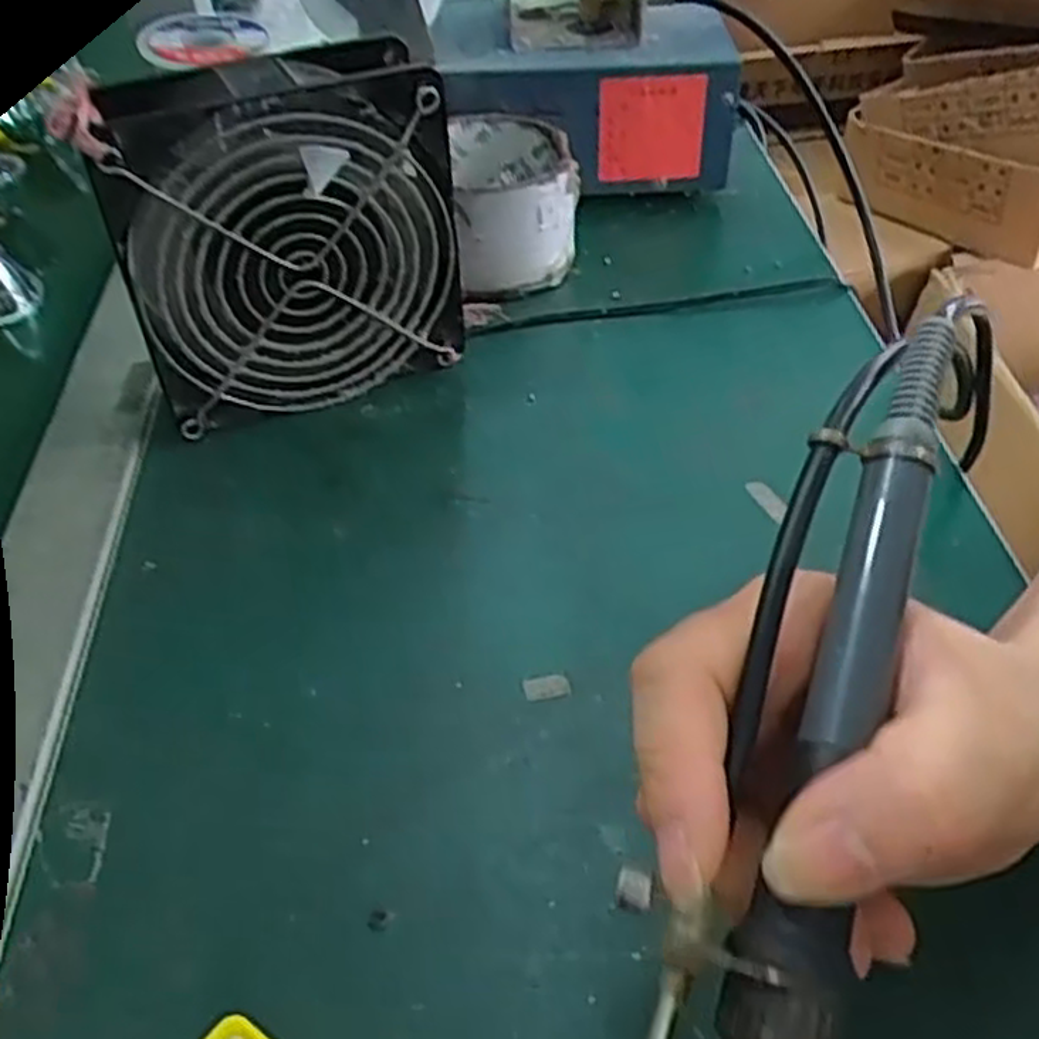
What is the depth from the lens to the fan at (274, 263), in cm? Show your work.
Edges: (253, 57), (319, 409)
Real span parallel to the image plane ≈ 13.5 cm
Span in pixels = √((319 − 253)² + (409 − 57)²) = 358 px
Focal length ≈ 1010 px
Depth = focal length × real span ÷ span in pixels = 1010 × 13.5 ÷ 358 = 38.1 cm
